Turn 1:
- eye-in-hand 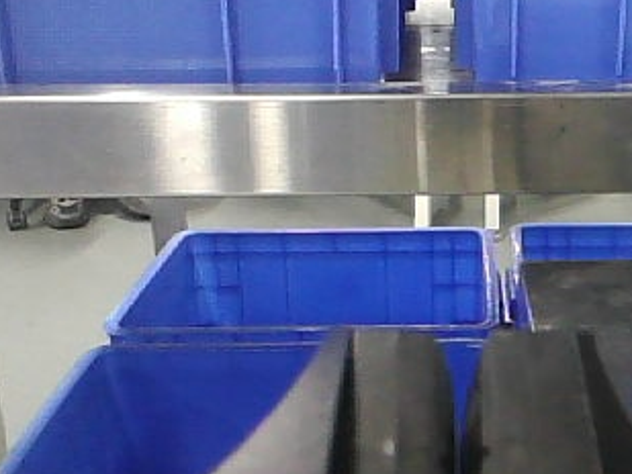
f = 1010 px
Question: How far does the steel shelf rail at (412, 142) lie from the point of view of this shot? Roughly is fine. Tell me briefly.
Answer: Somewhere near 566 millimeters.

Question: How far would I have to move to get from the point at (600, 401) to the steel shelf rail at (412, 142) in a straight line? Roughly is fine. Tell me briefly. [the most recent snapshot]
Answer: Approximately 472 millimeters.

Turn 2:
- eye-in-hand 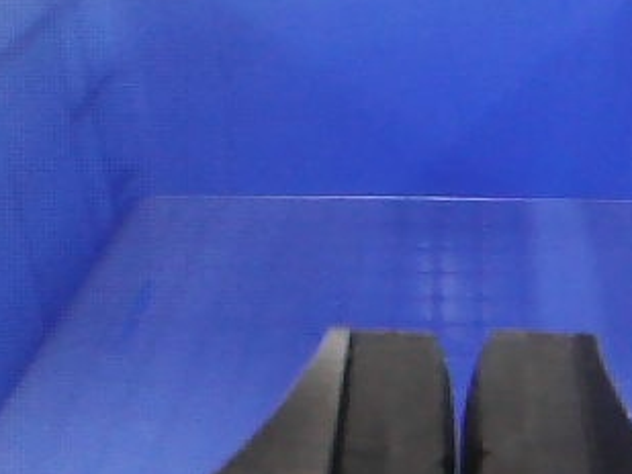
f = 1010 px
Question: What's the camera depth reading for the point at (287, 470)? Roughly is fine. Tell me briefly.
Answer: 90 millimeters or so.

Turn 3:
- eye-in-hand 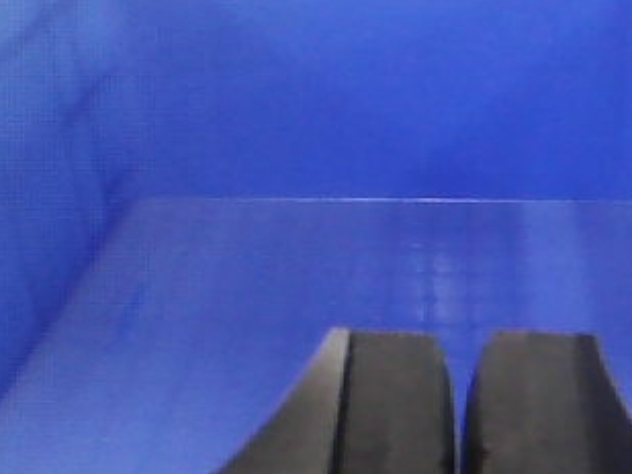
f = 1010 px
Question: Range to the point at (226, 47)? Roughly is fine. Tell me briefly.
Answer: Estimated at 528 millimeters.

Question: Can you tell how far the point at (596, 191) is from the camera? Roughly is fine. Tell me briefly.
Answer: I'd estimate 542 millimeters.

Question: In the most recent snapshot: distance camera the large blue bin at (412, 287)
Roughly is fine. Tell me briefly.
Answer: Depth: 490 millimeters.

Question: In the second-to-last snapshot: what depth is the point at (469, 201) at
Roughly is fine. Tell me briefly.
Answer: Estimated at 553 millimeters.

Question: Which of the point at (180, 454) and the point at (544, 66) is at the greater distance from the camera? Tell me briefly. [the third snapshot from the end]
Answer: the point at (180, 454)

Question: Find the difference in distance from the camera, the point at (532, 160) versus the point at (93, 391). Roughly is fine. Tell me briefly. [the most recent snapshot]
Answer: About 104 millimeters.

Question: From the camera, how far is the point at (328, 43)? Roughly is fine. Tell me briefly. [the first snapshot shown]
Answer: 608 millimeters.

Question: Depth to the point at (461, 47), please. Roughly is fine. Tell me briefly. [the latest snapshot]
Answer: The depth is 512 millimeters.

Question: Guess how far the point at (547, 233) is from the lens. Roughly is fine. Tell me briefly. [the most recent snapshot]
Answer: Roughly 522 millimeters from the viewpoint.

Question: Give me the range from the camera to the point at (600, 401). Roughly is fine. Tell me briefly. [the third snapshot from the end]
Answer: It's 101 millimeters away.

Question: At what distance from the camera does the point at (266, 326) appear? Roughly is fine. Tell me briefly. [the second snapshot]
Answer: About 466 millimeters from the camera.

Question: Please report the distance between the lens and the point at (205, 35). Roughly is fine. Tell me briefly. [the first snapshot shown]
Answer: Its depth is about 618 millimeters.

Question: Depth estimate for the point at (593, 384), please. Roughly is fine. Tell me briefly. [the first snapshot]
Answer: 104 millimeters.

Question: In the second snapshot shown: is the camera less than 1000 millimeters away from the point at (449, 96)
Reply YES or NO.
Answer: YES.

